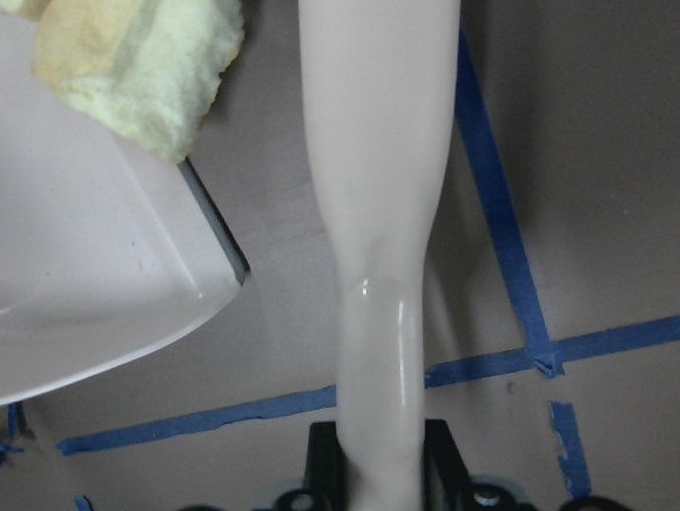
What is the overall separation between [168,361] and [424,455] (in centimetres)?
14.7

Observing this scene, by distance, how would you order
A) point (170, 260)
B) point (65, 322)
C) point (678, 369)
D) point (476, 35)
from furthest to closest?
1. point (65, 322)
2. point (170, 260)
3. point (678, 369)
4. point (476, 35)

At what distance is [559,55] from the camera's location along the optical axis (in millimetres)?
180

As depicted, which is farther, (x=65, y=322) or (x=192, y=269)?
(x=65, y=322)

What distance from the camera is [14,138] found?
0.230 metres

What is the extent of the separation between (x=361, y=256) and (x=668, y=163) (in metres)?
0.114

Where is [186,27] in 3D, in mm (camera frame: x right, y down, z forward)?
(-53, -78, 187)

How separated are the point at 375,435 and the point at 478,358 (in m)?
0.087

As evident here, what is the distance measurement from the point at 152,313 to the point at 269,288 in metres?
0.058

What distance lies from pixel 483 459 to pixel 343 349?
0.111 metres

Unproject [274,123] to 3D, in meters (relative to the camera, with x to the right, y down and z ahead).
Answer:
(-0.025, -0.050, 0.206)

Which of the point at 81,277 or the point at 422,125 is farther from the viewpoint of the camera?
the point at 81,277

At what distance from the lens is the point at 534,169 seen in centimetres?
19.3

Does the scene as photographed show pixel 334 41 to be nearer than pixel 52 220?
Yes

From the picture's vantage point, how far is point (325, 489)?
12.1 cm

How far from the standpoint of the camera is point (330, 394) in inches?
9.40

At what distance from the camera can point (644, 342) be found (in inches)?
8.03

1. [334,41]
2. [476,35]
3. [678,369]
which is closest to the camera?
[334,41]

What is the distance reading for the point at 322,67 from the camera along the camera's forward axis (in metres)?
0.148

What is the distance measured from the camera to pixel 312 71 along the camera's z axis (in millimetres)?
150

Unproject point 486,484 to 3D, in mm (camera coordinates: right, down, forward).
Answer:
(32, 50, 118)

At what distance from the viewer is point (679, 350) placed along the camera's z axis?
202 mm
